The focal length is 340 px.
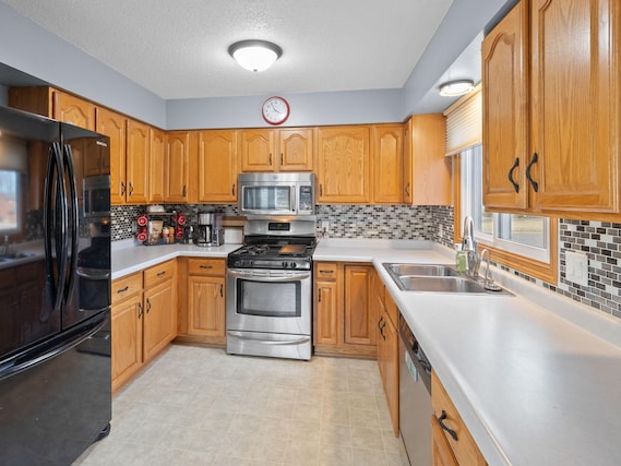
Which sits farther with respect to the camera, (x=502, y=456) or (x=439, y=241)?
(x=439, y=241)

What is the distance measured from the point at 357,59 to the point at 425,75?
1.61 ft

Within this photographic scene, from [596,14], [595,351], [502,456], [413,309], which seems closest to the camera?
[502,456]

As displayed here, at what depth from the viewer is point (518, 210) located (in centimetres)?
111

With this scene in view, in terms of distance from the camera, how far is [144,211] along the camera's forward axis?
3.49 m

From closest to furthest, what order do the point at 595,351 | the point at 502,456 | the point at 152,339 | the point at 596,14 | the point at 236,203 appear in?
1. the point at 502,456
2. the point at 596,14
3. the point at 595,351
4. the point at 152,339
5. the point at 236,203

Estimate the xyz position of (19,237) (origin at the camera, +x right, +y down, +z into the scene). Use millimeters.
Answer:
(-1171, 18, 1337)

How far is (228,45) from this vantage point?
7.15 feet

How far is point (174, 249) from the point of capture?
311 centimetres

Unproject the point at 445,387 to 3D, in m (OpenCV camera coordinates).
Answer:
(0.36, 0.41, 0.92)

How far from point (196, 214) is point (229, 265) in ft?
3.26

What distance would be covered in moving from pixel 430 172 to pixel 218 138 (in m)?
1.98

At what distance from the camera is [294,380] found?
254cm

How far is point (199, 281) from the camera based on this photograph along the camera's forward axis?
9.97 feet

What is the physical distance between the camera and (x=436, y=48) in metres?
2.03

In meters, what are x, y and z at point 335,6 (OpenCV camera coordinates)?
(0.13, -1.18, 1.78)

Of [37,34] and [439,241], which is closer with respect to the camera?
[37,34]

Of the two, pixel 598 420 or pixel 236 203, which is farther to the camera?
pixel 236 203

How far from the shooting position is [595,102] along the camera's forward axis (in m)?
0.78

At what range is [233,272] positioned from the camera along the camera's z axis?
2.88 m

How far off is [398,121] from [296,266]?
1.58 m

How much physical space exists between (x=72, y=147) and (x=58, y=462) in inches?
57.8

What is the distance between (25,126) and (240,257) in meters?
1.74
